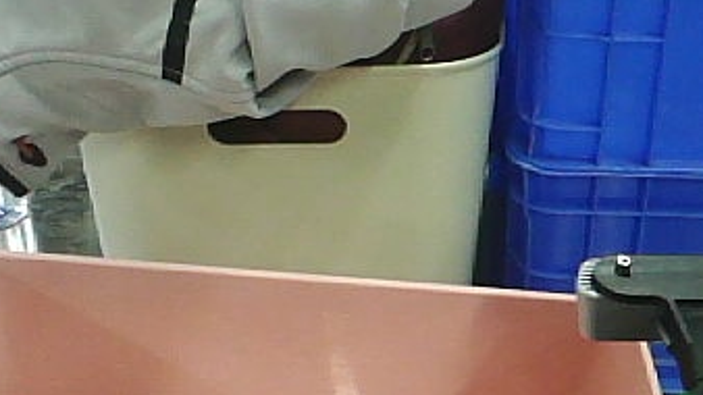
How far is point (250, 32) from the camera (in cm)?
45.0
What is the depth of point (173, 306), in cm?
48.9
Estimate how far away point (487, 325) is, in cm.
50.4
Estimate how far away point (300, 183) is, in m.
0.589
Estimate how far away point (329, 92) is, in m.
0.562
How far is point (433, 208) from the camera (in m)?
0.601
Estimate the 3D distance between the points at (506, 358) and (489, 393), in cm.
2.5
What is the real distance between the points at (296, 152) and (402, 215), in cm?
7.3
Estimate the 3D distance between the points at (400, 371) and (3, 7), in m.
0.258
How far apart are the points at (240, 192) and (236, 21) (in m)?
0.161
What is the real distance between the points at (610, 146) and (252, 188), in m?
0.208
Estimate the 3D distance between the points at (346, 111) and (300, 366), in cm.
14.4
